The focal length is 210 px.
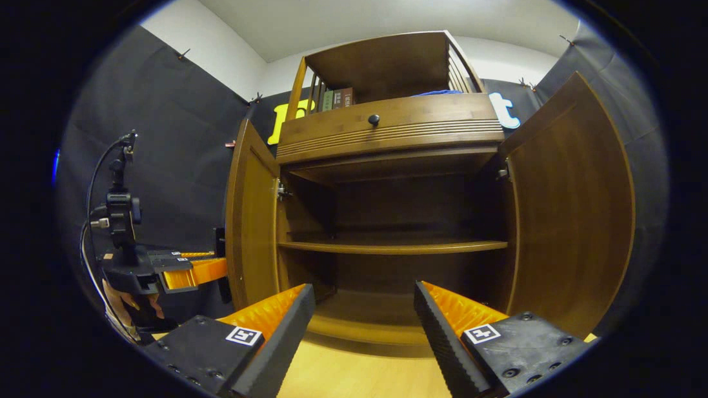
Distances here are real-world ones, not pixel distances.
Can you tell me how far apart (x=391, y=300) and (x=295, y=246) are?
47.3cm

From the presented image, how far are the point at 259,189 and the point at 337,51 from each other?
27.22 inches

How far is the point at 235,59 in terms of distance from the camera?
1231mm

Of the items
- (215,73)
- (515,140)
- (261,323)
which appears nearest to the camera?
(261,323)

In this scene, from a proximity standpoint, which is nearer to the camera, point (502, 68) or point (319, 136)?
point (319, 136)

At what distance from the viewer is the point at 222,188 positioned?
99.6 cm

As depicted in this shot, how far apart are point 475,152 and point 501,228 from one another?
0.201 meters

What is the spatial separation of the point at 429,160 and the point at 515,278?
35.8 cm

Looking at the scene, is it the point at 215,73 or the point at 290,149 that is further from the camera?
the point at 215,73

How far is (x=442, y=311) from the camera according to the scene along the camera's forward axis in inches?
3.79

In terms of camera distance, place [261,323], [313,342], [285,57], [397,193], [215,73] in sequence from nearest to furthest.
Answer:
[261,323]
[313,342]
[397,193]
[215,73]
[285,57]

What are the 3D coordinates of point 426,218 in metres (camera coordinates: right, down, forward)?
(0.277, 0.088, 0.751)

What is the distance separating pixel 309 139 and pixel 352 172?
6.80 inches

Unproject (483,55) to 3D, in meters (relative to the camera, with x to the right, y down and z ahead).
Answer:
(1.074, -1.367, 1.068)

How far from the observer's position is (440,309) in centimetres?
9.8

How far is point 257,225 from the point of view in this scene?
408 mm

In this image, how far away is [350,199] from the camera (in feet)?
2.832

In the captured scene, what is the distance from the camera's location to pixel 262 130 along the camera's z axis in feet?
3.624

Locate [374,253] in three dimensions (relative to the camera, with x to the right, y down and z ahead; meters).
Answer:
(0.041, 0.130, 0.421)

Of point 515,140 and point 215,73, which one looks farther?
point 215,73

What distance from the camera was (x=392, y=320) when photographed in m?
0.529

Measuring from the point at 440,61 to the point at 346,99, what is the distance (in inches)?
17.79

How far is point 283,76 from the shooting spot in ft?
5.137
